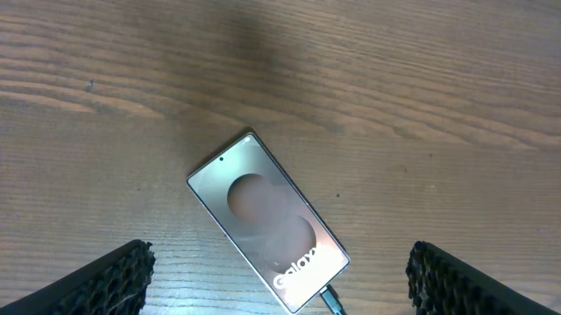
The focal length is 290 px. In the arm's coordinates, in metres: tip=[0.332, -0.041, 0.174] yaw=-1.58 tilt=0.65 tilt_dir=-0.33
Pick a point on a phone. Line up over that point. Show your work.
Phone: at (267, 219)
Where the gripper would land: (237, 221)
Offset right in the picture: about 0.029 m
Offset up in the picture: about 0.001 m
Picture right, in the arm's axes = (cos(yaw), sin(yaw)) = (cos(-1.58), sin(-1.58)) = (-0.009, -1.000)
Picture up, in the arm's axes = (-sin(yaw), cos(yaw)) = (1.000, -0.009)
Move = offset right * picture right + offset up * picture up = 0.029 * (-0.009, -1.000) + 0.001 * (1.000, -0.009) = (0.001, -0.029) m
Goal = tip + move = (0.332, -0.041) + (0.001, -0.029) = (0.333, -0.070) m
Length of the move = sqrt(0.001^2 + (-0.029)^2) = 0.029 m
Lined up already (within 0.02 m)? 0.029 >= 0.02, so no
